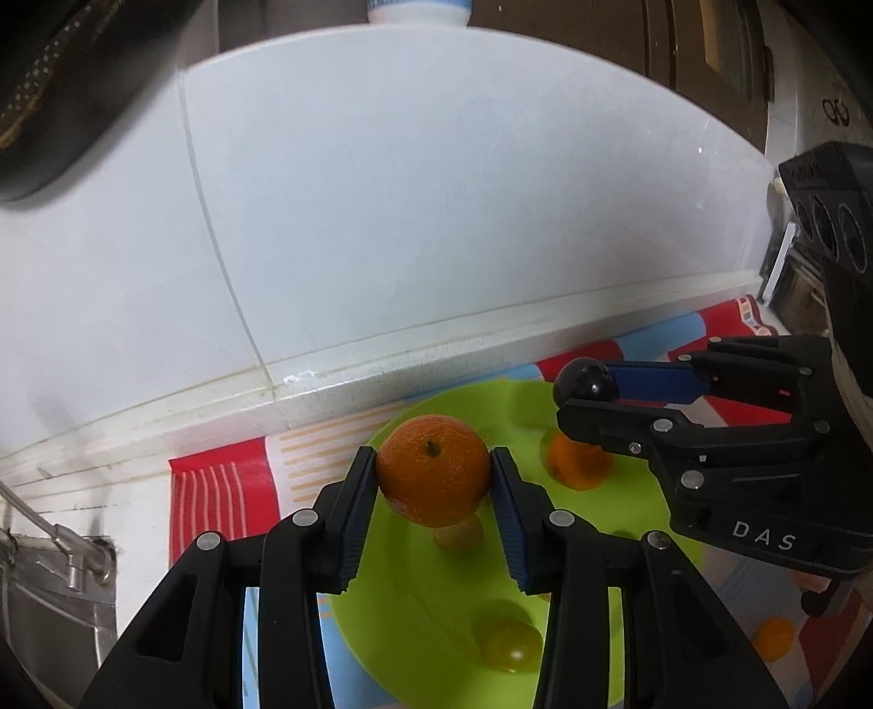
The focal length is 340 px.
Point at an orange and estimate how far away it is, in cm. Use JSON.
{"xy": [431, 463], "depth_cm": 9.3}
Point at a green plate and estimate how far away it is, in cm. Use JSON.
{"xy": [407, 614], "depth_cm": 13.3}
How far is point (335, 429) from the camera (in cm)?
21.5
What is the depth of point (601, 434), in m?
0.11
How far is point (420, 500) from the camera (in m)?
0.09
